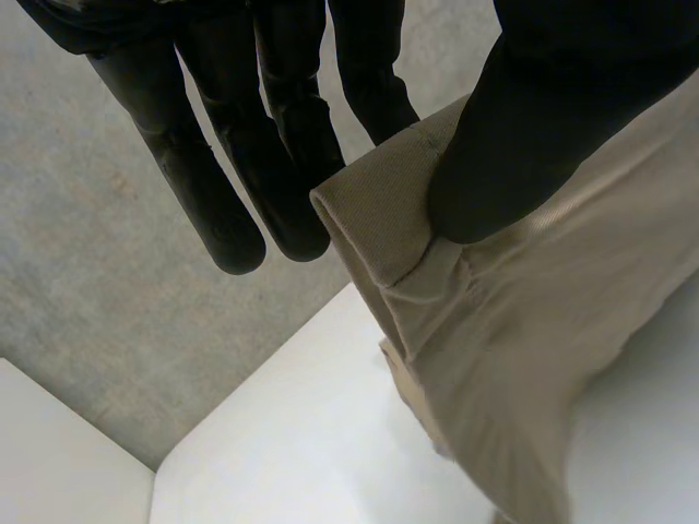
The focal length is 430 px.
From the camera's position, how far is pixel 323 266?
0.851 metres

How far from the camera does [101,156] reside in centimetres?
69.0

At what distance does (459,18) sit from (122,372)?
947 millimetres

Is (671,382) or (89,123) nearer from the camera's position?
(671,382)

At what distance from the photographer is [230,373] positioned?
815mm

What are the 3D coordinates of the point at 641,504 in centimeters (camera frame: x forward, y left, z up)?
(34.1, -23.3, -19.2)

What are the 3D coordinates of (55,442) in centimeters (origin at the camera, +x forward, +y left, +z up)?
(62.3, 43.3, -26.0)

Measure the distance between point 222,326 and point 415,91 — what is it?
0.602m

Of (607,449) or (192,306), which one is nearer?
(607,449)

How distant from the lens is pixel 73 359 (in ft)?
2.350

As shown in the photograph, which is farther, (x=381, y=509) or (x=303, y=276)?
(x=303, y=276)

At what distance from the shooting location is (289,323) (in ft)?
2.763

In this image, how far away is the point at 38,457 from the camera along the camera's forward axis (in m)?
0.574

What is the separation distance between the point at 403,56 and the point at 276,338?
614mm

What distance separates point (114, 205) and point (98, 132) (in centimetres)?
11.8

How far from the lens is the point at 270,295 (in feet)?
2.695

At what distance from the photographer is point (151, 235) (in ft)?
2.407
